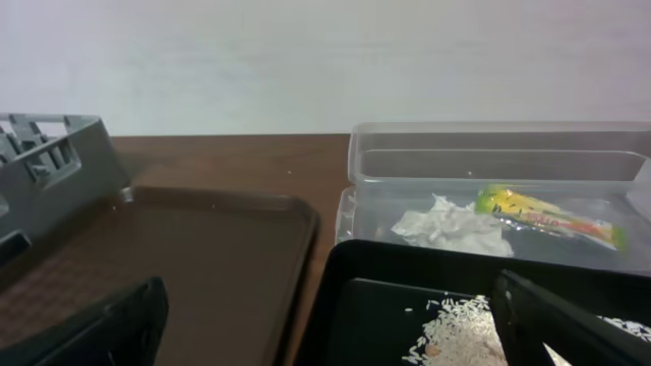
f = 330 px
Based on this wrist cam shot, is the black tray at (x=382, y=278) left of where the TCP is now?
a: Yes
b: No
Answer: b: No
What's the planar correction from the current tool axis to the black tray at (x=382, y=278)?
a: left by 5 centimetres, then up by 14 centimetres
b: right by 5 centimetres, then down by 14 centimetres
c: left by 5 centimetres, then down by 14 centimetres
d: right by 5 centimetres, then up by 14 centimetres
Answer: b: right by 5 centimetres, then down by 14 centimetres
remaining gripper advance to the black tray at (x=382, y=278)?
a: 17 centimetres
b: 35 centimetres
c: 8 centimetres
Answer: a: 17 centimetres
